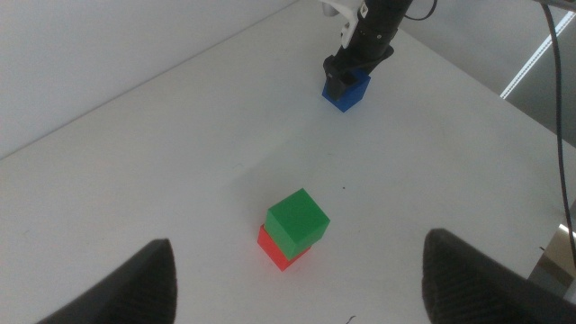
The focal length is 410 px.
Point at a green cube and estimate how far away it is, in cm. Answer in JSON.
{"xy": [297, 220], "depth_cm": 43.5}
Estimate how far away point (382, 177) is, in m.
0.618
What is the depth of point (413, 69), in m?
0.785
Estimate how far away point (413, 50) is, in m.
0.825
